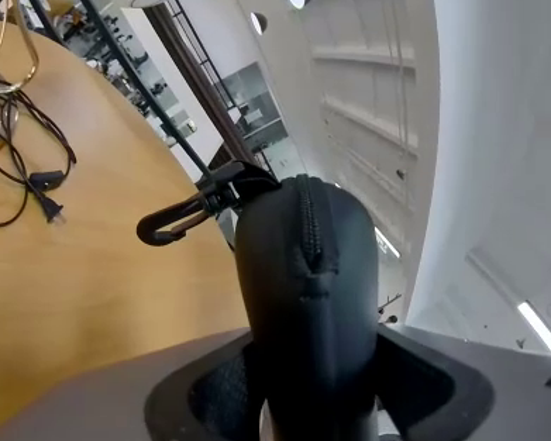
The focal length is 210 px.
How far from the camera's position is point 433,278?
303.6 centimetres

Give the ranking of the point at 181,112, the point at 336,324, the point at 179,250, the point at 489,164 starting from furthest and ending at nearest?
the point at 181,112 > the point at 489,164 > the point at 179,250 > the point at 336,324

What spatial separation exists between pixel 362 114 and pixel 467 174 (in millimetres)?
3265

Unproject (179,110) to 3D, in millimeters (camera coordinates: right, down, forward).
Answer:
(-2529, -2804, 5078)

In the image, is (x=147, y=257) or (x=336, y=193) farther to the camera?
(x=147, y=257)

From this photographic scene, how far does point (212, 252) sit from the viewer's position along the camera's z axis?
2.287 feet

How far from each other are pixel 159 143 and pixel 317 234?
824 millimetres

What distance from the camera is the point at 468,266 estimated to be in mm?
3053

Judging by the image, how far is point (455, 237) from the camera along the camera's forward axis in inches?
91.21

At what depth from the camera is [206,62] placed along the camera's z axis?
183.33 inches

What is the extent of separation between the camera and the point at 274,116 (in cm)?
586.1

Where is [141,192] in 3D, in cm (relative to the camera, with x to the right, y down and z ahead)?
(-32.8, -6.9, 49.1)

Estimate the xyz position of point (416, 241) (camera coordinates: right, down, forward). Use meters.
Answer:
(1.728, 0.260, 2.262)

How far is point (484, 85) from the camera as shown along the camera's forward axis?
95.6 centimetres

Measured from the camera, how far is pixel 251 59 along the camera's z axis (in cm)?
481.6

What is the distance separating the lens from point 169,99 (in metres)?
4.819

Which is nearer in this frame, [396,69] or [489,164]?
[489,164]

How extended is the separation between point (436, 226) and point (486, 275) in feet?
7.319

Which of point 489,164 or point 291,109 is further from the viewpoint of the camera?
point 291,109

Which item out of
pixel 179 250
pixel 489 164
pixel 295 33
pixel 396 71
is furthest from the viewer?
pixel 295 33

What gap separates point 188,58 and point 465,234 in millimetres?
3653

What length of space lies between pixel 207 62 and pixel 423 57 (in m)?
5.440

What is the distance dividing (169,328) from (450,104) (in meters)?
1.784
